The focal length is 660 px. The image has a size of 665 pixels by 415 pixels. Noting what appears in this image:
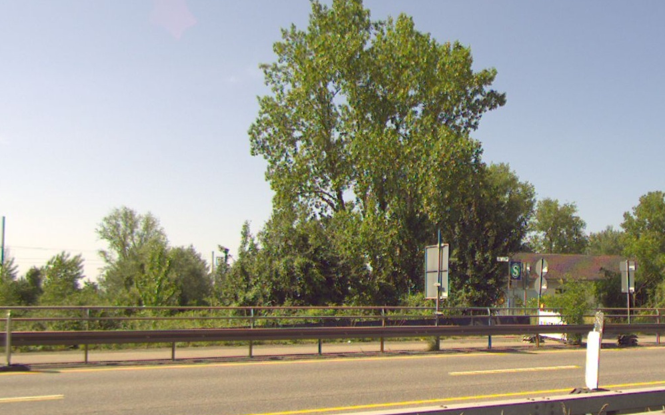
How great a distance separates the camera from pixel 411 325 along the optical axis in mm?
19459

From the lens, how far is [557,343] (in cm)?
2057

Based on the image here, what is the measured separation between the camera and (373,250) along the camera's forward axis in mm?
37777

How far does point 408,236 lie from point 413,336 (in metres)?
8.59

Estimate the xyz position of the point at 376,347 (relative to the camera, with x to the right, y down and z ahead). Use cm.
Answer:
(129, 393, 1902)

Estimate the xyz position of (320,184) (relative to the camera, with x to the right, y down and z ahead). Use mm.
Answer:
(-613, -1236, 39058)

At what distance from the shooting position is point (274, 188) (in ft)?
124

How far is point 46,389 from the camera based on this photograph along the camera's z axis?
1163 cm

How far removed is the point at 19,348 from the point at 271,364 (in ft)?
23.7

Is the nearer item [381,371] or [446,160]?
[381,371]

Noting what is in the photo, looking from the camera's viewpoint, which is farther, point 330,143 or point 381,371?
point 330,143

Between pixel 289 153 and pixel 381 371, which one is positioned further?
pixel 289 153

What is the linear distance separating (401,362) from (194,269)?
55080 mm

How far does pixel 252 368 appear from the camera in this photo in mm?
14442

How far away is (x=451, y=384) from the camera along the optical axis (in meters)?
12.4

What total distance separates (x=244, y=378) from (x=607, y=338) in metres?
15.4

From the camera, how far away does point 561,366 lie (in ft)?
49.4

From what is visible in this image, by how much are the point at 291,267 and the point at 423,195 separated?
606 cm

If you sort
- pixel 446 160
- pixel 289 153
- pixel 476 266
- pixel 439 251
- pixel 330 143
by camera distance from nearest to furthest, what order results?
pixel 439 251, pixel 446 160, pixel 476 266, pixel 330 143, pixel 289 153

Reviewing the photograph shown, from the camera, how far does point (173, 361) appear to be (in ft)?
50.9

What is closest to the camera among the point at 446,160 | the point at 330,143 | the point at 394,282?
the point at 446,160

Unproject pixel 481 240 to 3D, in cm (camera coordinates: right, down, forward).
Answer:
(665, 138, 2872)

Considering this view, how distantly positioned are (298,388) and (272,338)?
31.3 feet
